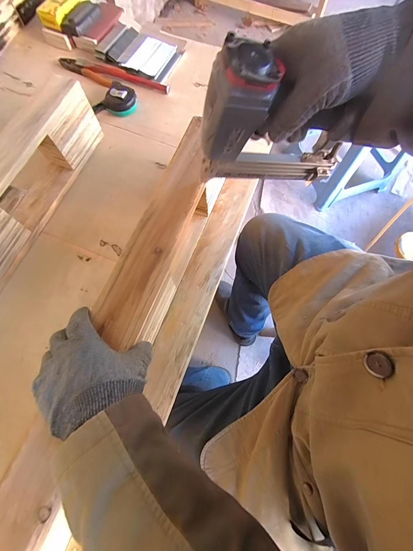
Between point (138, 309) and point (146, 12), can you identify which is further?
point (146, 12)

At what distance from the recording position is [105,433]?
0.709ft

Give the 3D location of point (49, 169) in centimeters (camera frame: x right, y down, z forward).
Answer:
(-31.8, -21.4, 53.4)

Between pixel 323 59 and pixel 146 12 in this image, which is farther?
pixel 146 12

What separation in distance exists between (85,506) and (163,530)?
0.06 metres

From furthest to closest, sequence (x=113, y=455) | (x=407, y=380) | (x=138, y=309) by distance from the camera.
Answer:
(x=138, y=309)
(x=113, y=455)
(x=407, y=380)

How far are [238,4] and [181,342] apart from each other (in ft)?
5.84

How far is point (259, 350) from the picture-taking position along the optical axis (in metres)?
1.01

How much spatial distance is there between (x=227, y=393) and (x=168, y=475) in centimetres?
29.9

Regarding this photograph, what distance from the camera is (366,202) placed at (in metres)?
1.20

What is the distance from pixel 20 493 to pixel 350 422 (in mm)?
325

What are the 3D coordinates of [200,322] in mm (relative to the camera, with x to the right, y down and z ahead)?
(-11, 77, 434)

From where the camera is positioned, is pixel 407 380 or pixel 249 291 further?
pixel 249 291

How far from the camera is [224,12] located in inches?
55.28

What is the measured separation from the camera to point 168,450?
24.6 cm

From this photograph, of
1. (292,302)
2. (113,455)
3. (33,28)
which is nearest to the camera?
(113,455)

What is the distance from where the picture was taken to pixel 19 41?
0.66 metres

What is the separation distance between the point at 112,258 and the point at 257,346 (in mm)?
707

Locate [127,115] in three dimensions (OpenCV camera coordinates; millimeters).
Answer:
(-178, -358, 591)

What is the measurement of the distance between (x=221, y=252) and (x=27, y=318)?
0.35 metres

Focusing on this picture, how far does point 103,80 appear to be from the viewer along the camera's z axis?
2.006 feet

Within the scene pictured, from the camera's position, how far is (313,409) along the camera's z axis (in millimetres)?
271

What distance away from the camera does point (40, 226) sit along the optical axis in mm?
498
